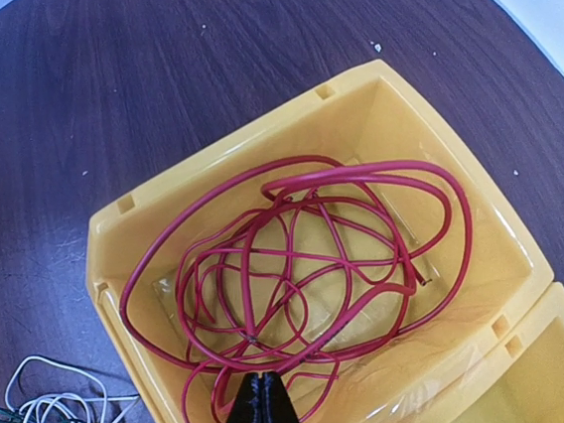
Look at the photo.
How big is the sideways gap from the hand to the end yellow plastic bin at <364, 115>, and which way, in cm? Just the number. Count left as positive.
-4.7

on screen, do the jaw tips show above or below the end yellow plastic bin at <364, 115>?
below

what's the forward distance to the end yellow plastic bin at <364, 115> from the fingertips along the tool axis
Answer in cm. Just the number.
8.4

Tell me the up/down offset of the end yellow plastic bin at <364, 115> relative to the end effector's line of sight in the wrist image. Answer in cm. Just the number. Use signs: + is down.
-6.8

